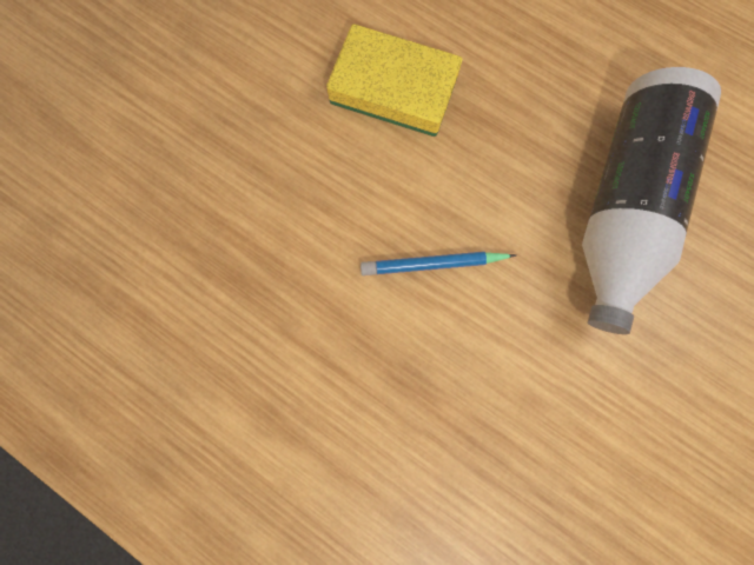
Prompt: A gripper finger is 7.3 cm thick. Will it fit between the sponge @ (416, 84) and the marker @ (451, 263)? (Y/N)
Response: Y

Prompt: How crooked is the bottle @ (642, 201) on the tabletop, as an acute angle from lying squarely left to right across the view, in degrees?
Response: About 70 deg

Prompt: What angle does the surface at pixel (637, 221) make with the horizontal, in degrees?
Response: About 23 deg

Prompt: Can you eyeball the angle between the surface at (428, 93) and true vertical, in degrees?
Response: About 90 deg

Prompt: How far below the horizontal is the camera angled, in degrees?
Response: About 79 deg

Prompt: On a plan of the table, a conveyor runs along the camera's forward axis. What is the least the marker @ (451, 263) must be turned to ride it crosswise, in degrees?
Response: About 5 deg

